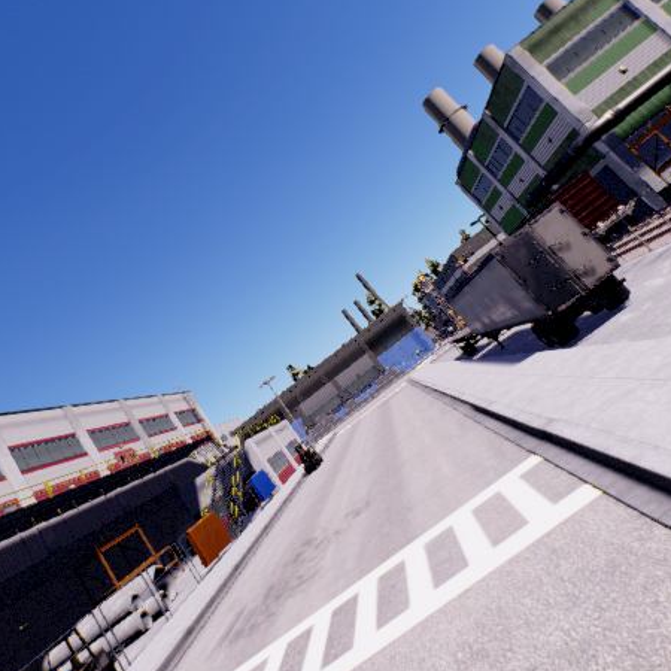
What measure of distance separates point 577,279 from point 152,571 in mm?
23079

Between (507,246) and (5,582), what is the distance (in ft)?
85.2

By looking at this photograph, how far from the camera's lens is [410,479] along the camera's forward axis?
46.9 ft

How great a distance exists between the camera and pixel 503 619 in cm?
573

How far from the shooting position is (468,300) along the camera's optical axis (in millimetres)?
25538

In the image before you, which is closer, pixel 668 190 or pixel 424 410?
pixel 424 410

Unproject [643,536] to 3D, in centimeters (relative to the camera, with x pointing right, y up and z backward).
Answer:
(311, -204, -547)

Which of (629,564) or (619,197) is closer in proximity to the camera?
(629,564)

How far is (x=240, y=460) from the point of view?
4168 cm

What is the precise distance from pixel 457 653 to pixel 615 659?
1895 mm

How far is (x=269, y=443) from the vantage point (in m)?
46.8

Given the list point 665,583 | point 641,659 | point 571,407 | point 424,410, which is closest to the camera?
point 641,659

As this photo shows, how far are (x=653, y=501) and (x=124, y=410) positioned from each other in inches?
1726

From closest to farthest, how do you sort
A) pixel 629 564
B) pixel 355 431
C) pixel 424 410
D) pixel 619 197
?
pixel 629 564, pixel 424 410, pixel 619 197, pixel 355 431

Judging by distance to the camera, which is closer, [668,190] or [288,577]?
[288,577]

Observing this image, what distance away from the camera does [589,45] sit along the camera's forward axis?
34472 mm

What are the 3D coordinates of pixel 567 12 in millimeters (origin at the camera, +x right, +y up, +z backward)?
(16263, 23095, -34640)

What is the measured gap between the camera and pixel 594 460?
7.58m

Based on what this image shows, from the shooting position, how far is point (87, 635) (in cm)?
2139

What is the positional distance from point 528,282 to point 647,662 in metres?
13.8

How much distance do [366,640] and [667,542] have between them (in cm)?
431

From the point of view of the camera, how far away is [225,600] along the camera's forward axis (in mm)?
16464

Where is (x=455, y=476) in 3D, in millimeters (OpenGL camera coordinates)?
(2673, -3209, -11681)
